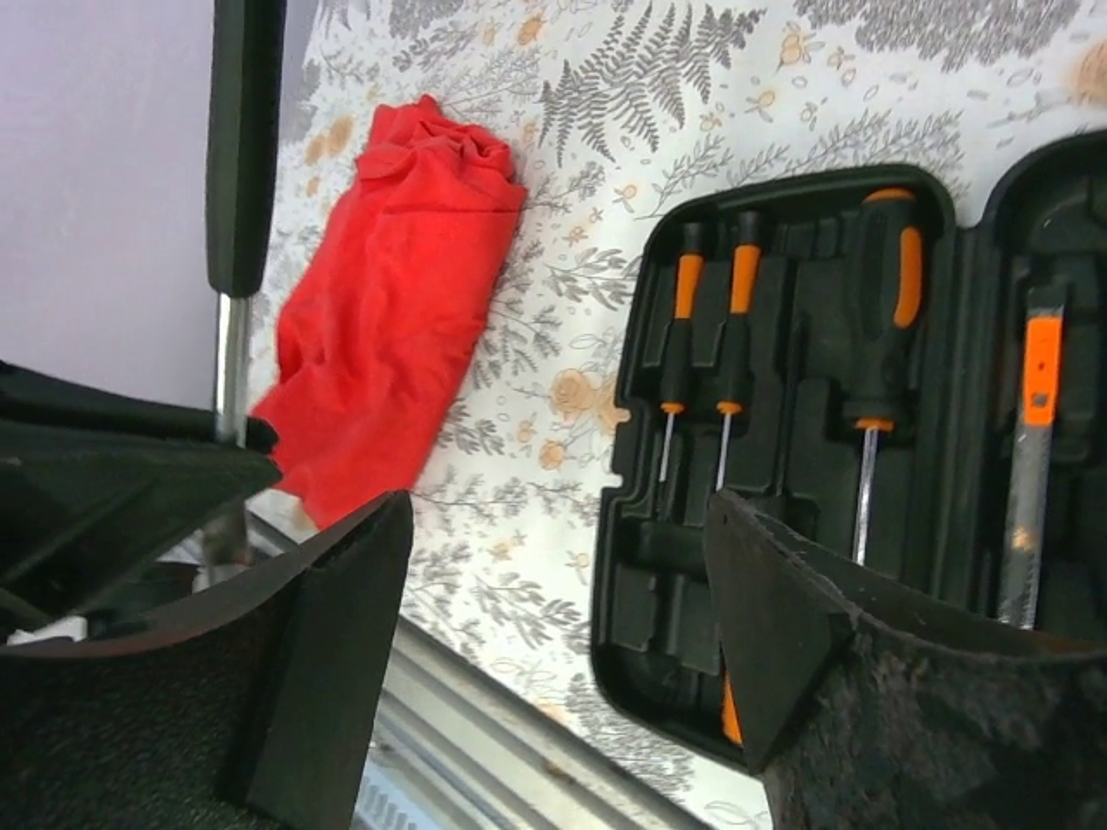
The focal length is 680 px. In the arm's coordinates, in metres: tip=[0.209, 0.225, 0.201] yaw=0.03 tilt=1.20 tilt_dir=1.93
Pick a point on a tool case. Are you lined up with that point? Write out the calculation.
Tool case: at (1040, 237)
Spot straight below the gripper: (826, 532)
Error right in the picture ≈ 0.084 m
Error up in the picture ≈ 0.110 m
Picture right, in the arm's axes = (cos(yaw), sin(yaw)) = (cos(0.03), sin(0.03)) = (1.000, 0.030)
Picture up, in the arm's axes = (-sin(yaw), cos(yaw)) = (-0.030, 1.000)
Move = error right × picture right + error up × picture up = 0.084 × (1.000, 0.030) + 0.110 × (-0.030, 1.000) = (0.081, 0.113) m
New position = tip + move = (0.209, 0.225) + (0.081, 0.113) = (0.290, 0.338) m
Distance to move = √(0.081² + 0.113²) = 0.139 m
Lined up (within 0.02 m)? 0.139 ≥ 0.02, so no
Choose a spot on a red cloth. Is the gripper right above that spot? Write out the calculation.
Red cloth: at (386, 312)
Spot straight below the gripper: (826, 532)
Error right in the picture ≈ -0.292 m
Error up in the picture ≈ 0.164 m
Picture right, in the arm's axes = (cos(yaw), sin(yaw)) = (cos(0.03), sin(0.03)) = (1.000, 0.030)
Picture up, in the arm's axes = (-sin(yaw), cos(yaw)) = (-0.030, 1.000)
Move = error right × picture right + error up × picture up = -0.292 × (1.000, 0.030) + 0.164 × (-0.030, 1.000) = (-0.297, 0.155) m
New position = tip + move = (0.209, 0.225) + (-0.297, 0.155) = (-0.088, 0.380) m
Distance to move = √((-0.297)² + 0.155²) = 0.335 m
Lined up (within 0.02 m)? 0.335 ≥ 0.02, so no
